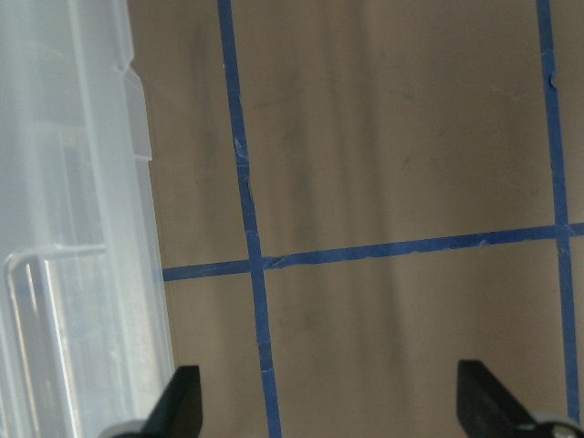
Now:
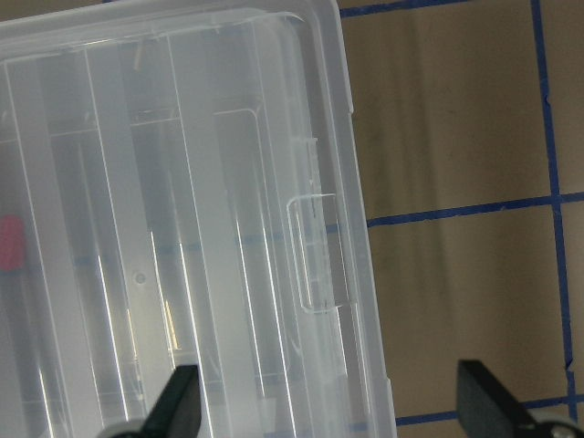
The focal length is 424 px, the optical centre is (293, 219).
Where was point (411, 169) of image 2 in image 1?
[348, 182]
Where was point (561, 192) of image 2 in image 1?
[571, 221]
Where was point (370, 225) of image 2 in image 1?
[284, 265]
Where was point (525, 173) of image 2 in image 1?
[517, 191]
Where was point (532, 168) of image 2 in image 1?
[528, 183]
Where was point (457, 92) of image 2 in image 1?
[417, 68]
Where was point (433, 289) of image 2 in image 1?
[379, 360]
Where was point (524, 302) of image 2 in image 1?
[512, 381]
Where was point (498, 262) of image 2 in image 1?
[476, 322]
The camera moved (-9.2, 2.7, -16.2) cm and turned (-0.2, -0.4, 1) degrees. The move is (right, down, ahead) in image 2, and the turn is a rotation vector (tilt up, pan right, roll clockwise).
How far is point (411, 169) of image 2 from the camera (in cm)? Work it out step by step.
In image 1: (348, 182)
Lens distortion: small
With the camera's turn undone = (348, 182) rotated by (0.2, 0.4, -1) degrees = (350, 179)
Shift in x = 350 − 411 = -61 px
Pixels from centre = 350 − 293 = 57 px
Depth = (focal length × move right − pixels from centre × move ahead) ÷ shift = (424 × (-9.2) − 57 × (-16.2)) ÷ (-61) = (-3900.8 − (-923.4)) ÷ (-61) = -2977.4 ÷ (-61) = 48.8 cm
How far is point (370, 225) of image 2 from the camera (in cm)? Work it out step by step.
In image 1: (284, 265)
Lens distortion: small
With the camera's turn undone = (284, 265) rotated by (0.2, 0.4, -1) degrees = (288, 264)
Shift in x = 288 − 370 = -82 px
Pixels from centre = 288 − 293 = -5 px
Depth = (focal length × move right − pixels from centre × move ahead) ÷ shift = (424 × (-9.2) − (-5) × (-16.2)) ÷ (-82) = (-3900.8 − 81) ÷ (-82) = -3981.8 ÷ (-82) = 48.6 cm
